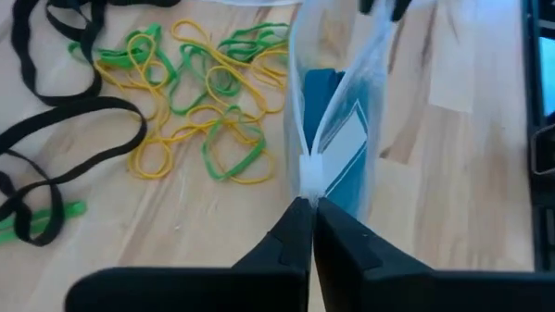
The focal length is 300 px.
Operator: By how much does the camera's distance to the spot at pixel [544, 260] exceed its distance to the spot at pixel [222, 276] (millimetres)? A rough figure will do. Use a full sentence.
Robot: Depth-wise, the spot at pixel [544, 260] exceeds the spot at pixel [222, 276] by 202 mm.
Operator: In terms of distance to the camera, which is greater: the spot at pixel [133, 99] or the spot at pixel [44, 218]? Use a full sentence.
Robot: Checking the spot at pixel [133, 99] against the spot at pixel [44, 218], the farther from the camera turns out to be the spot at pixel [133, 99].
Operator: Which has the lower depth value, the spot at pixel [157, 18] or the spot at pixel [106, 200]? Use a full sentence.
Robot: Of the spot at pixel [157, 18] and the spot at pixel [106, 200], the one in front from the camera's view is the spot at pixel [106, 200].
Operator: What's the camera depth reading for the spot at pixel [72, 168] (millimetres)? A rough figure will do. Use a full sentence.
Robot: The z-distance from the camera to the spot at pixel [72, 168] is 231 mm.
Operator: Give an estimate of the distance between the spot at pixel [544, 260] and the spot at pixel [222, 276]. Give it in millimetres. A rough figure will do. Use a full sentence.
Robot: In the real scene, the spot at pixel [544, 260] and the spot at pixel [222, 276] are separated by 308 mm, point to point.
